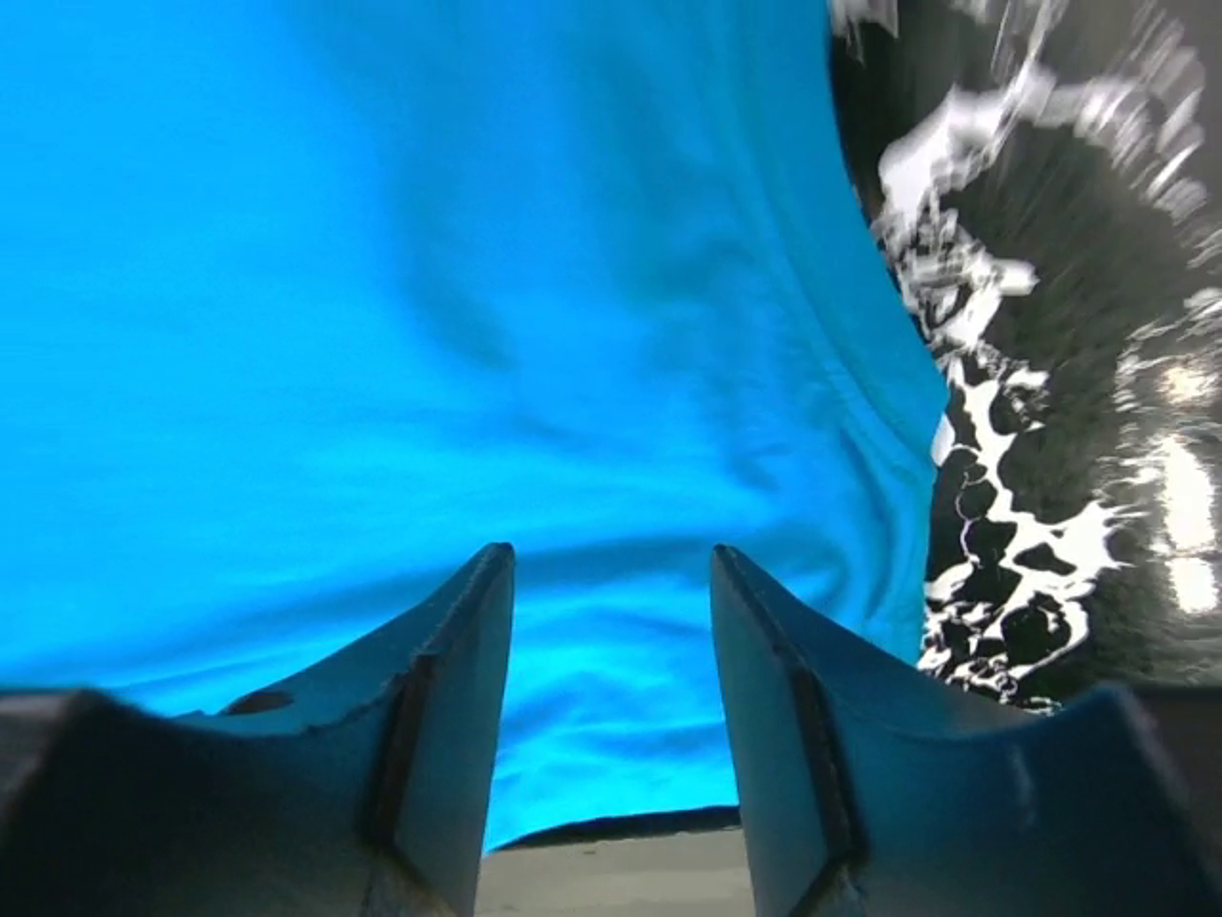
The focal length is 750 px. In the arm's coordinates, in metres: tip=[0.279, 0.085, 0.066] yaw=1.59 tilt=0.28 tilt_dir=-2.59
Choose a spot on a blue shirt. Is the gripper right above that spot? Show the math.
Blue shirt: pixel (841, 421)
Going straight down, the gripper lands at: (637, 436)
Offset right in the image ~ 0.048 m
Offset up in the image ~ 0.007 m
Image right, in the arm's axes = (cos(yaw), sin(yaw)) = (cos(1.59), sin(1.59)) = (-0.019, 1.000)
Image up, in the arm's axes = (-sin(yaw), cos(yaw)) = (-1.000, -0.019)
Move = offset right * image right + offset up * image up = 0.048 * (-0.019, 1.000) + 0.007 * (-1.000, -0.019) = (-0.008, 0.048) m
New position = tip + move = (0.279, 0.085) + (-0.008, 0.048) = (0.271, 0.133) m
Distance to move = sqrt((-0.008)**2 + 0.048**2) = 0.049 m
Lined up (within 0.02 m)? 0.049 >= 0.02, so no
